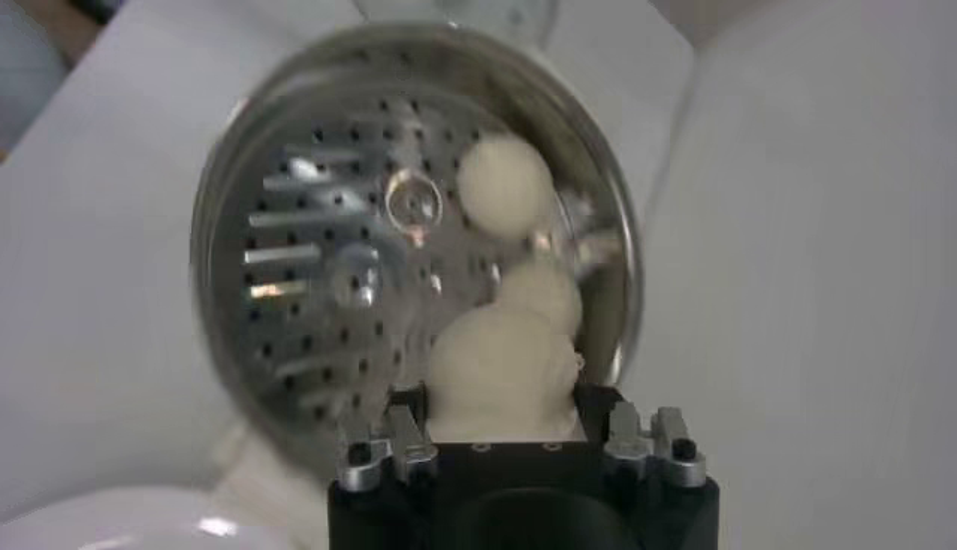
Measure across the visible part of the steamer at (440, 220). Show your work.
True size ≈ 29.2 cm
Endpoints: (197, 302), (615, 162)
Apparent size = √((615 - 197)² + (302 - 162)²) = 441 px
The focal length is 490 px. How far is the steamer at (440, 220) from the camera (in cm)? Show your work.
Distance from the camera = focal length × true size / apparent size = 490 × 29.2 / 441 = 32.4 cm
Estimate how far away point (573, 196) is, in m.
0.392
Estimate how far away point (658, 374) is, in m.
0.557
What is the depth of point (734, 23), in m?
0.750
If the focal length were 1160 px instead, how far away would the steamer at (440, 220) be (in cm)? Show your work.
Distance from the camera = focal length × true size / apparent size = 1160 × 29.2 / 441 = 76.8 cm
